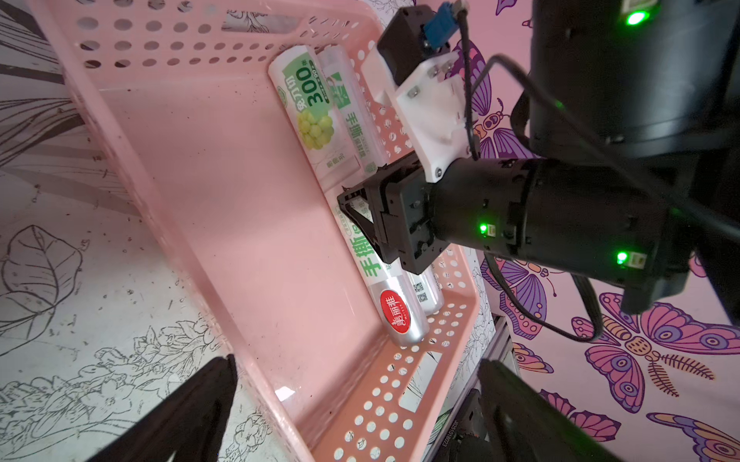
depth margin pixel column 321, row 234 over pixel column 136, row 355	10.9 centimetres
pixel column 409, row 447 depth (from camera)	20.3 centimetres
shallower of pixel column 638, row 343 and pixel column 76, row 321	pixel column 76, row 321
extra camera distance pixel column 532, row 308 compared to pixel column 568, row 270	41.2 centimetres
line length pixel column 76, row 321 to pixel column 136, row 355	3.6 centimetres
